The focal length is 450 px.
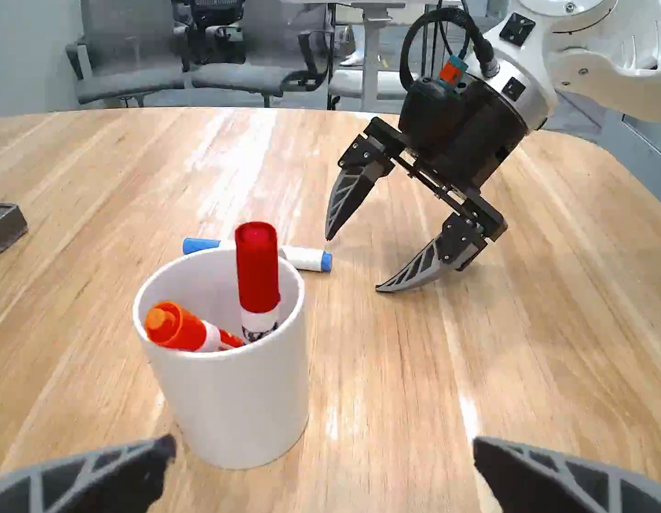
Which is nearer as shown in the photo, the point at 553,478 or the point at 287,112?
the point at 553,478

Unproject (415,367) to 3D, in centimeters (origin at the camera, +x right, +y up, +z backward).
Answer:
(6.0, -7.5, -30.0)

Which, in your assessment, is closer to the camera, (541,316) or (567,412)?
(567,412)

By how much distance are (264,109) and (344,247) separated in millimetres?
431

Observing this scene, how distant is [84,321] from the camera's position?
0.34 m

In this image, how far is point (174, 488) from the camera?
22.4 cm

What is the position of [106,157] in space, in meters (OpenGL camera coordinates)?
(-0.310, 0.144, -0.613)

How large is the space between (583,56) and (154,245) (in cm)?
38.8

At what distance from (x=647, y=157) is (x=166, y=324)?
102.07 inches

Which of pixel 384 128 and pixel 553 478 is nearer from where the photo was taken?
pixel 553 478

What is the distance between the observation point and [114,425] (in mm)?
258

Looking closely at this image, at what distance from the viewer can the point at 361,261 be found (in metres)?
0.40

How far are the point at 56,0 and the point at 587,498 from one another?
102.61 inches

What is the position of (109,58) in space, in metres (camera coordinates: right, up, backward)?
(-1.078, 0.998, -2.158)

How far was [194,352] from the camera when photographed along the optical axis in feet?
0.64

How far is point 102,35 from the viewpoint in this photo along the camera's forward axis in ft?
6.99

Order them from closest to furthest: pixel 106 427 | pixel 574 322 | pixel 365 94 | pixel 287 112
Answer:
pixel 106 427 → pixel 574 322 → pixel 287 112 → pixel 365 94

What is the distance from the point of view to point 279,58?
7.145 feet

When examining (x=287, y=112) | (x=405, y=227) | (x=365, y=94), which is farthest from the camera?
(x=365, y=94)

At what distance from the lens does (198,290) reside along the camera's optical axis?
24.4 cm

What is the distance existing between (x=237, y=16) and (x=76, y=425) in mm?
4326

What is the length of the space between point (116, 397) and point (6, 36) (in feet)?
6.68

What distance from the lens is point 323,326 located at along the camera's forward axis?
33.4 cm
